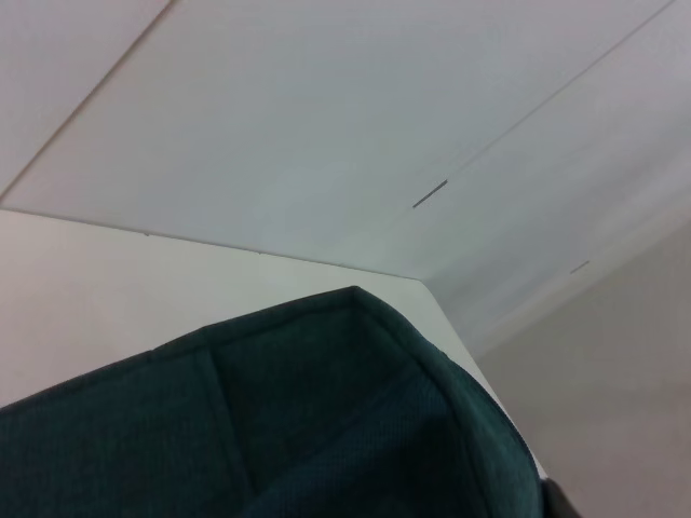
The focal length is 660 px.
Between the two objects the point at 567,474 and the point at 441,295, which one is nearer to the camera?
the point at 441,295

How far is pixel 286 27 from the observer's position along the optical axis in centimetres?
35.1

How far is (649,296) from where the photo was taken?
138.7 cm

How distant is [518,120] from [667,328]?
3.197ft

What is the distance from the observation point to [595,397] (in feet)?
4.619

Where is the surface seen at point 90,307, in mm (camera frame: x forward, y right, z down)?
(380, -143, 26)

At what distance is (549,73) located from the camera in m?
0.527

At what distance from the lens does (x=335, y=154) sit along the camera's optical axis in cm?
48.1

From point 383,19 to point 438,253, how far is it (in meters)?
0.427

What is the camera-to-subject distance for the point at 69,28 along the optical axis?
0.292 metres

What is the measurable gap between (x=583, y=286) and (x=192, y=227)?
1.102 metres

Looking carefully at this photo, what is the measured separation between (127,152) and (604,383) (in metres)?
1.273

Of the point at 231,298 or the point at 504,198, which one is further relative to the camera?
the point at 504,198

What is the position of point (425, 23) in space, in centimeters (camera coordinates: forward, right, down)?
(40.1, 5.3, -14.5)

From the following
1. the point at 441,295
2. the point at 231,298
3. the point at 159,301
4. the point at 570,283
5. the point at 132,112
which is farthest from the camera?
the point at 570,283

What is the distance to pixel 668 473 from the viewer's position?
4.306 feet

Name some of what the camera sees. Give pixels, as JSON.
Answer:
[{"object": "bag", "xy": [324, 432]}]

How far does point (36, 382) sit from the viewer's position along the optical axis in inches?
12.70
